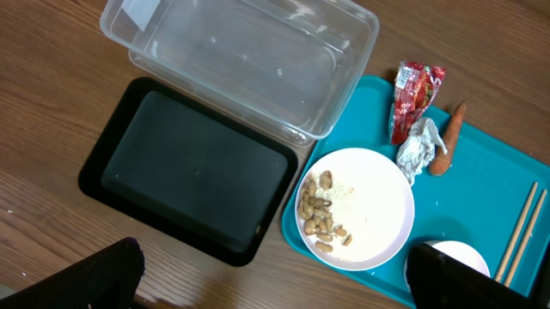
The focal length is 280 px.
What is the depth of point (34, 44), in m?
0.43
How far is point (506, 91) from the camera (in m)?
0.48
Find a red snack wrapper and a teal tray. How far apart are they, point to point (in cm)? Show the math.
Red snack wrapper: at (418, 80), depth: about 42.6 cm
Teal tray: at (468, 201), depth: about 46.0 cm
Difference in the image plane: about 21.7 cm
Depth difference = 46.0 - 42.6 = 3.4 cm
Distance = sqrt(difference in the image plane^2 + depth difference^2) = sqrt(21.7^2 + 3.4^2) = 22.0 cm
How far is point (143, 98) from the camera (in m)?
0.43
